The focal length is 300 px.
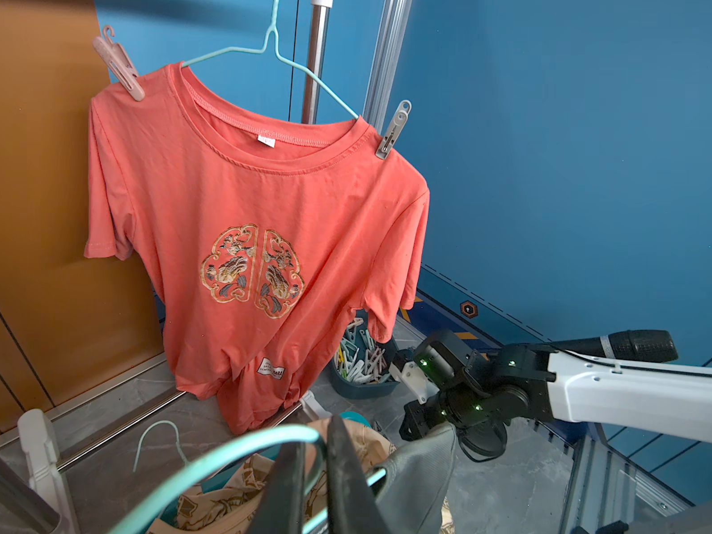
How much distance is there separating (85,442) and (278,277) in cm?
44.5

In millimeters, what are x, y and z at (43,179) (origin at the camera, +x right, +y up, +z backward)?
(-415, 109, -346)

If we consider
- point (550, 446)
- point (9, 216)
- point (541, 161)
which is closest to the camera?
point (9, 216)

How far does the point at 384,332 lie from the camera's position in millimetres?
433

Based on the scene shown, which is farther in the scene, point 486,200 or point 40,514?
point 486,200

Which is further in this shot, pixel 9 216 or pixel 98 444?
pixel 98 444

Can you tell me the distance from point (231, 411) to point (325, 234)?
0.394 m

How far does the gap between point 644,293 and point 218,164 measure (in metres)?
0.735

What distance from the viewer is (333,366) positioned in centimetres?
63.4

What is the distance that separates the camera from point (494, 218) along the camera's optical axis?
71.7 cm

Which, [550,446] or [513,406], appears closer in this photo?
[513,406]

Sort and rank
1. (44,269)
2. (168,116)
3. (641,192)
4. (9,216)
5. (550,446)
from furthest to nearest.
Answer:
(550,446)
(641,192)
(44,269)
(9,216)
(168,116)

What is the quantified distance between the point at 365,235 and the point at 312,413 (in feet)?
1.207

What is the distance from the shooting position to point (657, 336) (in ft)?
1.527

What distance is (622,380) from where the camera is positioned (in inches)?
13.88

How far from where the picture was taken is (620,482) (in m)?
0.667

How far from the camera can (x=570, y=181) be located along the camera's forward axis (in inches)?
24.15

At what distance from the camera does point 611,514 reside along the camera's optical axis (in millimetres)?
612

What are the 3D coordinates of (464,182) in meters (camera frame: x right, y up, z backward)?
(0.245, 0.184, -0.729)

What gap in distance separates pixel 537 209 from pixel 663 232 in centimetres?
17.7

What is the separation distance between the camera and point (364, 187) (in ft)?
1.152

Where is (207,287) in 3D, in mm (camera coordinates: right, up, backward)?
(-213, -28, -406)

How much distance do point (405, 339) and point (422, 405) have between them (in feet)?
1.071
